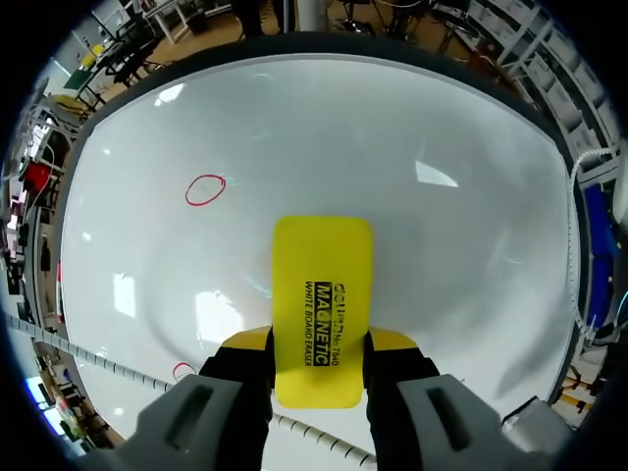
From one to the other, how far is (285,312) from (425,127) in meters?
0.169

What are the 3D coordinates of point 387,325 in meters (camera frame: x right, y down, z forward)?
(0.043, 0.054, 0.120)

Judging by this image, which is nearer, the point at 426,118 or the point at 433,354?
the point at 433,354

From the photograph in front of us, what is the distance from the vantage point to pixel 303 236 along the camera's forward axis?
0.091m

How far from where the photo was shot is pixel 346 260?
3.56 inches

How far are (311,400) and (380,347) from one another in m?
0.047

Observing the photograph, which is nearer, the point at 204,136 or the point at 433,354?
the point at 433,354

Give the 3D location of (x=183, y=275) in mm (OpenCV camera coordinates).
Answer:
(-98, 25, 126)

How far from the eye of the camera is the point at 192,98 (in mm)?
147

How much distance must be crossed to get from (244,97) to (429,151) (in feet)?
0.533

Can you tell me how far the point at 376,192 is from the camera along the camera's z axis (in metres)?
0.130

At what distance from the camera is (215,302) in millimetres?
123

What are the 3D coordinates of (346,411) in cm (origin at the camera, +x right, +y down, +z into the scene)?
(2.0, 12.5, 11.1)

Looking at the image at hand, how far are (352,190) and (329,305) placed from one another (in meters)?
0.076

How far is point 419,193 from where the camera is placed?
0.424ft

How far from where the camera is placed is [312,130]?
0.448 ft

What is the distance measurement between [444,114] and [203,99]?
0.232 meters

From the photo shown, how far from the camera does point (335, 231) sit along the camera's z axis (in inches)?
3.61

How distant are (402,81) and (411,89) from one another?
0.012m

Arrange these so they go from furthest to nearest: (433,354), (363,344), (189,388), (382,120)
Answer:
(382,120)
(433,354)
(363,344)
(189,388)

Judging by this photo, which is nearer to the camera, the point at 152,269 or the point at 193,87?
the point at 152,269

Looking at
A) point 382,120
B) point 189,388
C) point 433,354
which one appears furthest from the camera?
point 382,120

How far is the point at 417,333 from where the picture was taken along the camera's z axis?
11.8 centimetres
